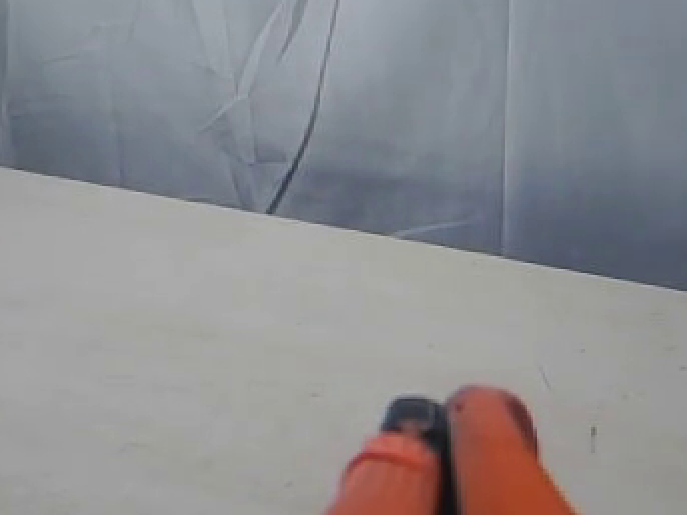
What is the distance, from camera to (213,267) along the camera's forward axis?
2.557 ft

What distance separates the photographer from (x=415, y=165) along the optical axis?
0.853 m

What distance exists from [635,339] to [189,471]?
31.1cm

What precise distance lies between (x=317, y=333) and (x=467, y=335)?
10.5 centimetres

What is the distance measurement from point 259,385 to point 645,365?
257 millimetres

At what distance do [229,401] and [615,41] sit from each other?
1.244 ft

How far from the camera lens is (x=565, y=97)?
29.77 inches

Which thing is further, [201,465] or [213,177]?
[213,177]

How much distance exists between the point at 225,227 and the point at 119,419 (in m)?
0.234

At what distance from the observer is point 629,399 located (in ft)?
2.049

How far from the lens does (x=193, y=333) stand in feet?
2.323

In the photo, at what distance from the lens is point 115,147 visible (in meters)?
1.003

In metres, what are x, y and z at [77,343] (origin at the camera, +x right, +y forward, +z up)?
(-0.179, 0.705, -0.058)

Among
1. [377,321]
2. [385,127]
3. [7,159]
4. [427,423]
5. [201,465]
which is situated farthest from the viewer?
[7,159]

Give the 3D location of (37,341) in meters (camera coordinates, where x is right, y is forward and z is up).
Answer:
(-0.207, 0.709, -0.056)

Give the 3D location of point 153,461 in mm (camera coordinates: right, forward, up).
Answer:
(-110, 604, -119)

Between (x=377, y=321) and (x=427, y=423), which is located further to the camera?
(x=377, y=321)

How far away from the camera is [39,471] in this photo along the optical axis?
23.73 inches

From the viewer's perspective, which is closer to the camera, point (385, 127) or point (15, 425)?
point (15, 425)

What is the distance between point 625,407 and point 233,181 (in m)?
0.473

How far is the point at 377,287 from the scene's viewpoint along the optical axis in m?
0.747

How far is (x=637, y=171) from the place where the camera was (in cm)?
76.0

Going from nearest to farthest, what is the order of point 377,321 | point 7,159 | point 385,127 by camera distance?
point 377,321
point 385,127
point 7,159
